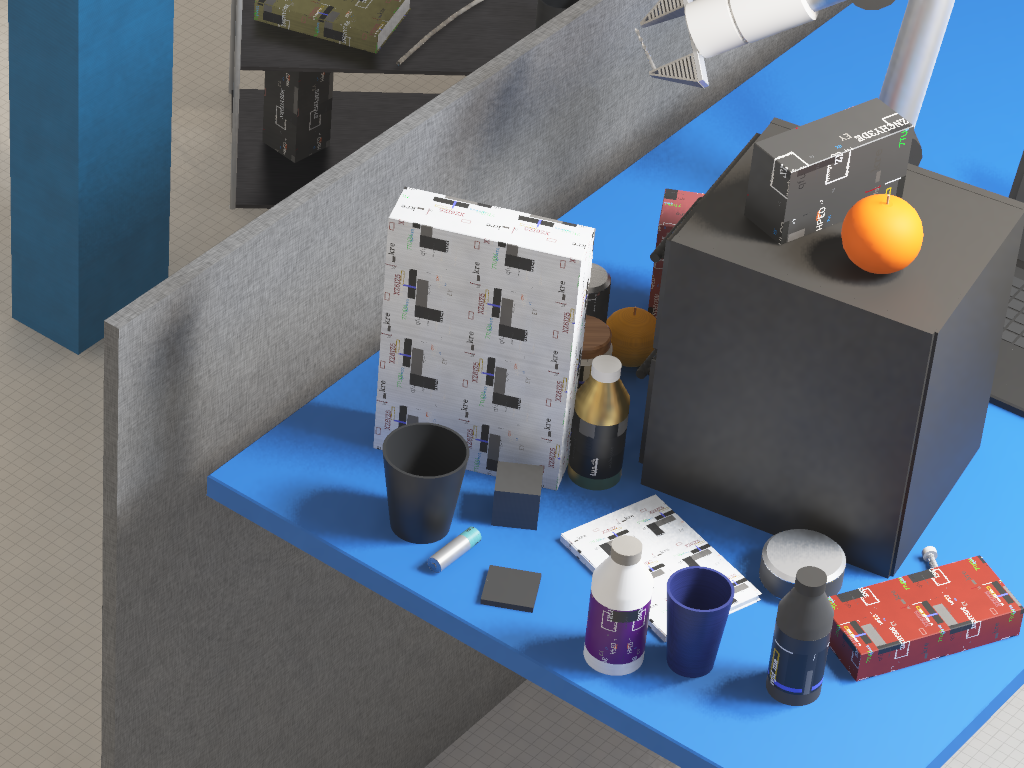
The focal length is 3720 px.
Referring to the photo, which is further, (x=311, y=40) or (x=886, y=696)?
(x=311, y=40)

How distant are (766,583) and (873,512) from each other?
12.9 cm

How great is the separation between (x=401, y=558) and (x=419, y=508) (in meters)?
0.058

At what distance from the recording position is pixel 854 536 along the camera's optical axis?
3771 mm

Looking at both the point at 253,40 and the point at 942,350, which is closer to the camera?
the point at 942,350

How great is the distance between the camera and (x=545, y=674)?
3645 millimetres

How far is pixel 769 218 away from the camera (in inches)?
144.84

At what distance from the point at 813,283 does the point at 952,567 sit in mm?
338

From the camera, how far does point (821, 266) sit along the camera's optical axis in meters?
3.657

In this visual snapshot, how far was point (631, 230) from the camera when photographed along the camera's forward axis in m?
4.216

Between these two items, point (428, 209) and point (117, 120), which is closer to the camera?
point (428, 209)

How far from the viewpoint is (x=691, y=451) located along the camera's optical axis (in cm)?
381.1

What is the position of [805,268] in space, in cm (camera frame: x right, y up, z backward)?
(28.8, 11.3, -365.2)

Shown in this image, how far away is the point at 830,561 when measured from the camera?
3742 mm

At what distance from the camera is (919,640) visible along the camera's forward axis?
3.661 m

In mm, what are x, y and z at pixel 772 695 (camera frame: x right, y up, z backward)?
(254, -304, -3630)

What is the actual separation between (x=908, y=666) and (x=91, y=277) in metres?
2.041
